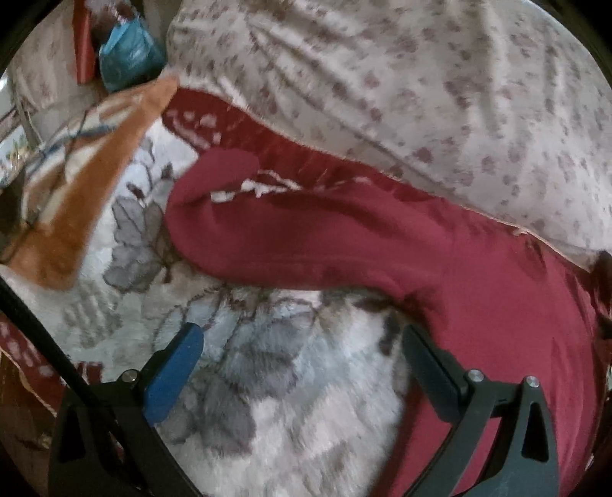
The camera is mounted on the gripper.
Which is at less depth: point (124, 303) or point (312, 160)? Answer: point (124, 303)
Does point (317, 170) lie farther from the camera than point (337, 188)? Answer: Yes
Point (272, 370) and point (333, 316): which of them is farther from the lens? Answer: point (333, 316)
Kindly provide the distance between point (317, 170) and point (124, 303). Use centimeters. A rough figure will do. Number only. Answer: 30
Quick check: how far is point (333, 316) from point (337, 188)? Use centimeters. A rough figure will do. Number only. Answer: 14
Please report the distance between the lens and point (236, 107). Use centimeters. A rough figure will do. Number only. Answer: 33
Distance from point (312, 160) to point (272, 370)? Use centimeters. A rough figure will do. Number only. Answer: 30
